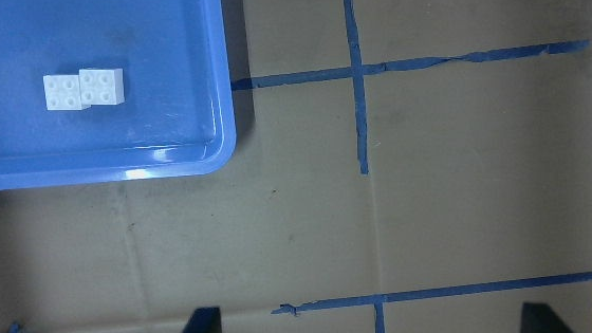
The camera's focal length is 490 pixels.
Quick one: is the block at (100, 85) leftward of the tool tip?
yep
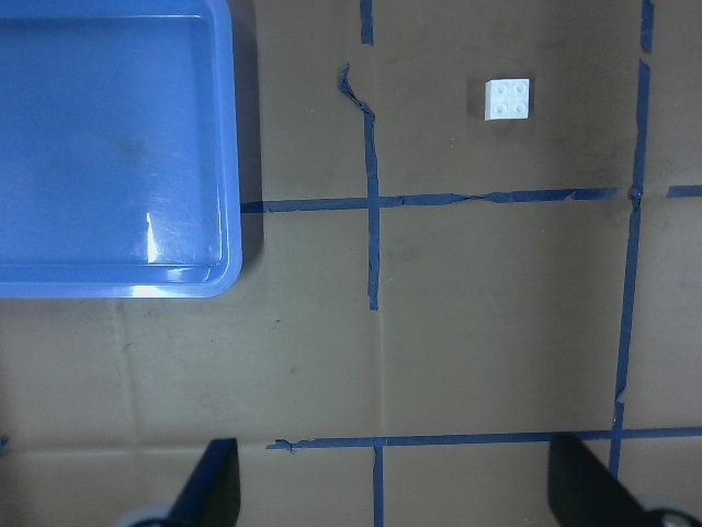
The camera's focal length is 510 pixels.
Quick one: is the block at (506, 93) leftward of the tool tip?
nope
